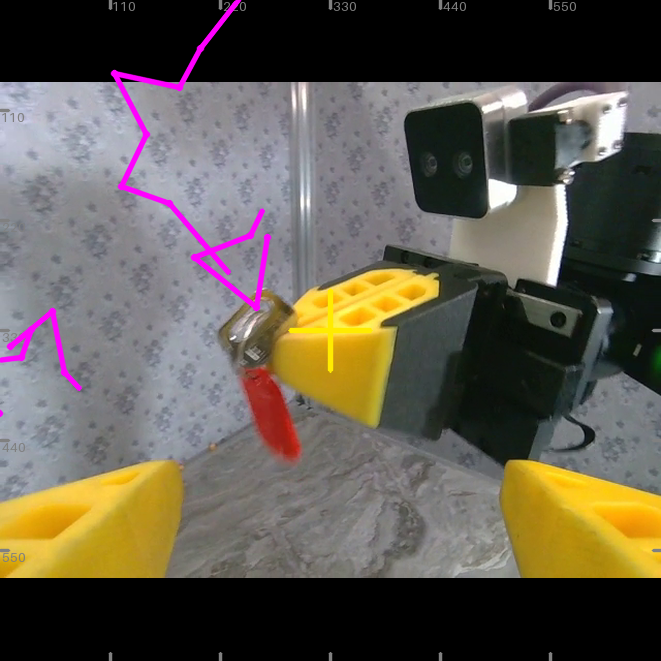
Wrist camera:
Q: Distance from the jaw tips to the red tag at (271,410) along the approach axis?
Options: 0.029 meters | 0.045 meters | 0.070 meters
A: 0.045 meters
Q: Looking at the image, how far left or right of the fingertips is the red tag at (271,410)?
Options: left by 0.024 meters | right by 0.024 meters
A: left by 0.024 meters
